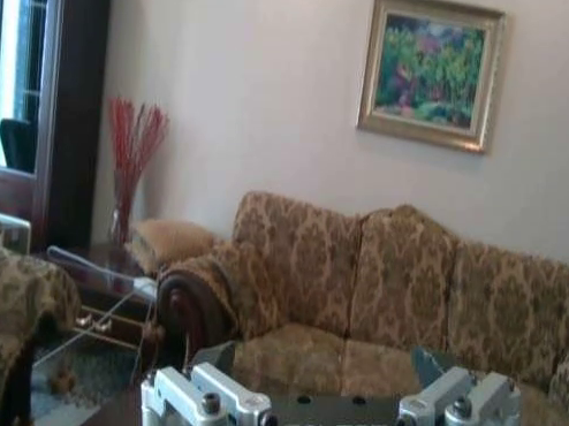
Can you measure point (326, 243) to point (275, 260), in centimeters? Roughly 29.9 centimeters.
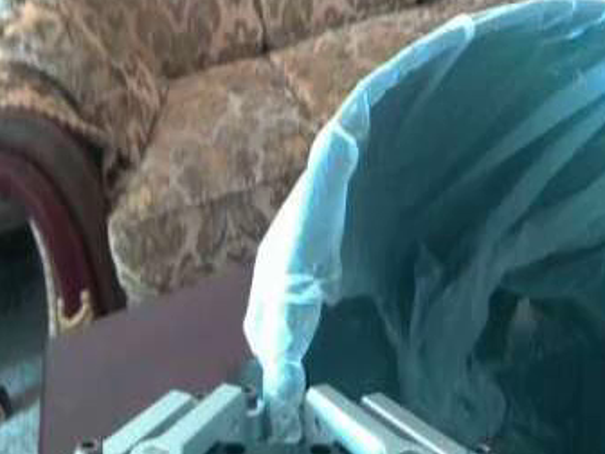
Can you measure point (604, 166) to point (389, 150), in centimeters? Roughly 10.6 centimeters.
